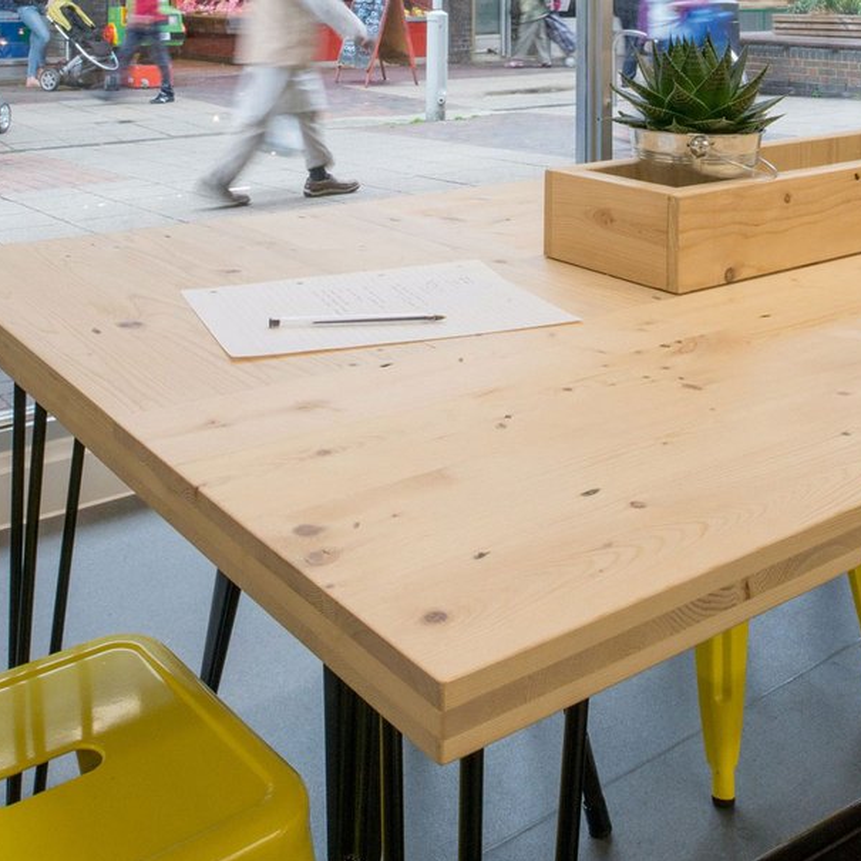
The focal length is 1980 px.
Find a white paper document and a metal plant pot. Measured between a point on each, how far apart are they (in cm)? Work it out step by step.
White paper document: at (369, 298), depth ~ 162.2 cm
Metal plant pot: at (703, 152), depth ~ 168.4 cm
Offset in the image plane ~ 31.0 cm
Depth offset = 168.4 - 162.2 = 6.2 cm
Total distance = sqrt(offset in the image plane**2 + depth offset**2) = sqrt(31.0**2 + 6.2**2) = 31.6 cm
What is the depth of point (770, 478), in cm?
128.0
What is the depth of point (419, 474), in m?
1.30
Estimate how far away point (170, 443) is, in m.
1.34
